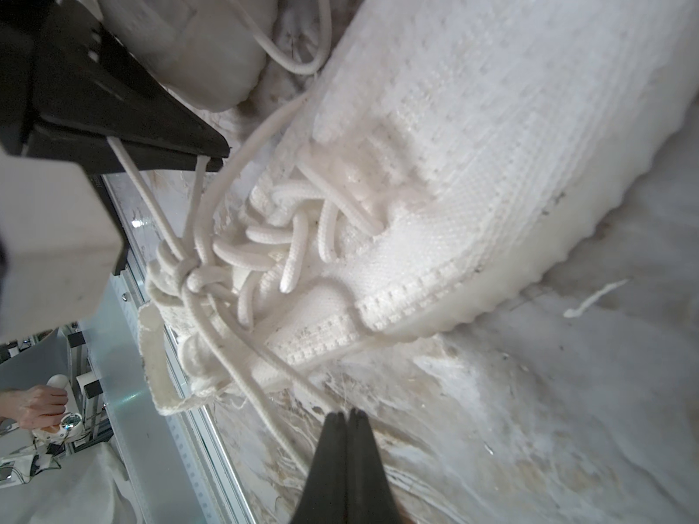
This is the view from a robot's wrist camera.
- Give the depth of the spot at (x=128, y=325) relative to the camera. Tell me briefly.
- The estimated depth of the spot at (x=128, y=325) from the camera is 398 mm.
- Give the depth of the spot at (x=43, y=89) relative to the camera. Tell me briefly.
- The estimated depth of the spot at (x=43, y=89) from the camera is 91 mm.
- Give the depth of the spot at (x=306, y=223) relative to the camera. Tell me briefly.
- The estimated depth of the spot at (x=306, y=223) from the camera is 91 mm.
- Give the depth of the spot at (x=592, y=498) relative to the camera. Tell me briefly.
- The estimated depth of the spot at (x=592, y=498) from the camera is 96 mm.
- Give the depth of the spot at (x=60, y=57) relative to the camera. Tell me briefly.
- The estimated depth of the spot at (x=60, y=57) from the camera is 90 mm.
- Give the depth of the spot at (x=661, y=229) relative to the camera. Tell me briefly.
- The estimated depth of the spot at (x=661, y=229) from the camera is 75 mm.
